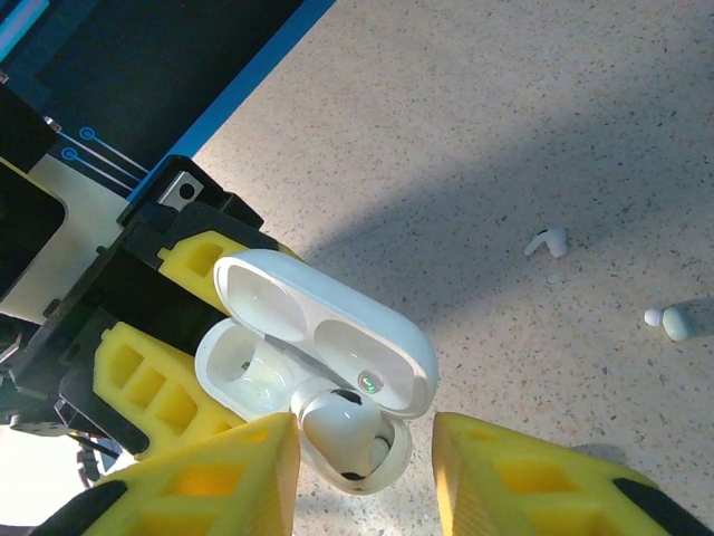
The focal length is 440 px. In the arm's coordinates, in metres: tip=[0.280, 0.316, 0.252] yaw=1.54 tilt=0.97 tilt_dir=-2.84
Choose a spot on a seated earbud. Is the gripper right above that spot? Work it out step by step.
Seated earbud: at (340, 430)
Spot straight below the gripper: (395, 440)
Error right in the image ≈ -0.008 m
Error up in the image ≈ 0.002 m
Image right, in the arm's axes = (cos(yaw), sin(yaw)) = (cos(1.54), sin(1.54)) = (0.031, 1.000)
Image up, in the arm's axes = (-sin(yaw), cos(yaw)) = (-1.000, 0.031)
Move = error right * image right + error up * image up = -0.008 * (0.031, 1.000) + 0.002 * (-1.000, 0.031) = (-0.002, -0.008) m
Target = tip + move = (0.280, 0.316) + (-0.002, -0.008) = (0.278, 0.308) m
Distance to move = sqrt((-0.002)^2 + (-0.008)^2) = 0.008 m
Lined up (within 0.02 m)? 0.008 < 0.02, so yes
